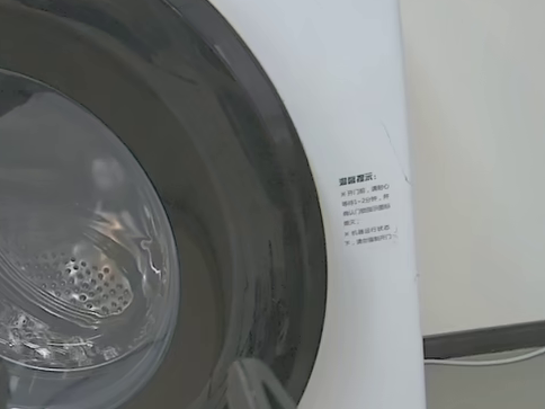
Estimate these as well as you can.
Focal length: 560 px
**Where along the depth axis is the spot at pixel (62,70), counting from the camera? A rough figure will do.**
32 cm

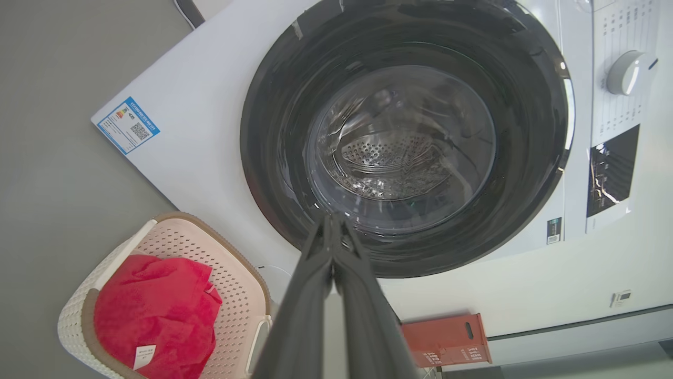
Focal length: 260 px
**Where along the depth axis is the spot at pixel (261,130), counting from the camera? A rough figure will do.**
36 cm

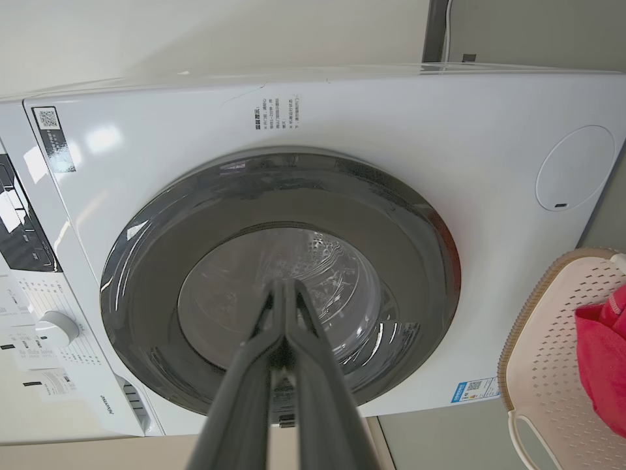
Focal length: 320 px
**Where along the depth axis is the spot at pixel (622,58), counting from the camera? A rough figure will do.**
38 cm

